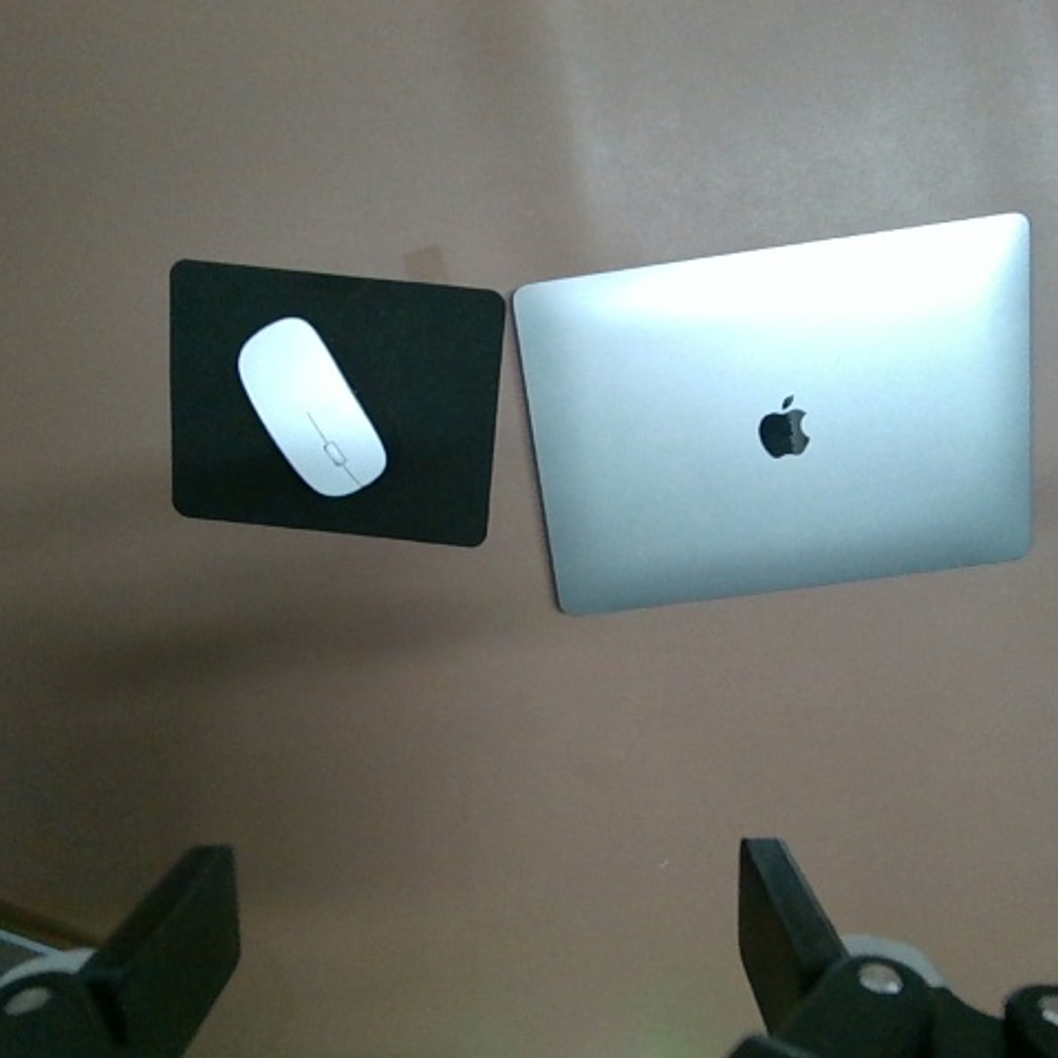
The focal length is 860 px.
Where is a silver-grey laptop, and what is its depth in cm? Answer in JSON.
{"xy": [792, 417], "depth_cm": 52.2}
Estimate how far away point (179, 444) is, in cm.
54.4
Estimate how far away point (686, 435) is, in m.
0.527
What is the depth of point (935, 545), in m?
0.541
